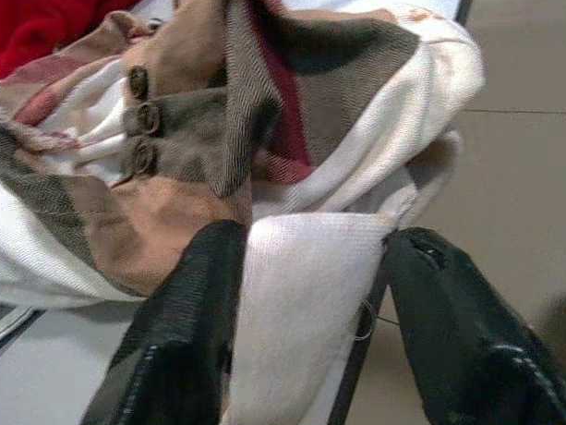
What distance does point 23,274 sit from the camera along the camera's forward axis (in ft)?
0.439

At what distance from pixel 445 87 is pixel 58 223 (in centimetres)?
11.9

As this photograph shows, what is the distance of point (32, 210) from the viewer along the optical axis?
10.9 cm

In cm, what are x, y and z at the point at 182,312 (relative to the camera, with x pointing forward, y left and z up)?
(6.3, 1.7, -1.7)

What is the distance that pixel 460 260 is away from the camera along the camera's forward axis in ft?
0.256

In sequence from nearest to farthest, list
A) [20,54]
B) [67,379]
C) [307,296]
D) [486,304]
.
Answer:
[486,304]
[307,296]
[67,379]
[20,54]

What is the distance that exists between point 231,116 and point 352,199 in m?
0.041

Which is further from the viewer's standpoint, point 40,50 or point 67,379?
point 40,50

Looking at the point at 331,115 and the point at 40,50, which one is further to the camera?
the point at 40,50

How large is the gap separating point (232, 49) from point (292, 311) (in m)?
0.064

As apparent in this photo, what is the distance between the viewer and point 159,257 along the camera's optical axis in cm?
10.6

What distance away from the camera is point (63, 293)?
14.0cm

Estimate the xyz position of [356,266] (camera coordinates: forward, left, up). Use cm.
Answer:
(9.9, -1.9, -1.4)

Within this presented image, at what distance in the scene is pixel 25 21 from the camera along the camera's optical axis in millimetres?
301

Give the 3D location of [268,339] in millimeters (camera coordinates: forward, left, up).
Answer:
(93, 4, -31)

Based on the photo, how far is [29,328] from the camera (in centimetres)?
18.3

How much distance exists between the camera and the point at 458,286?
70 millimetres

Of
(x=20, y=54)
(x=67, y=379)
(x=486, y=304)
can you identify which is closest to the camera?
(x=486, y=304)

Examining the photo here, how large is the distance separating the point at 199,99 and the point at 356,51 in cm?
4.3

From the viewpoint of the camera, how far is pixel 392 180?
11.4 cm

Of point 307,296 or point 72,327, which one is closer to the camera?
point 307,296

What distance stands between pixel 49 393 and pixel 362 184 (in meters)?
0.159
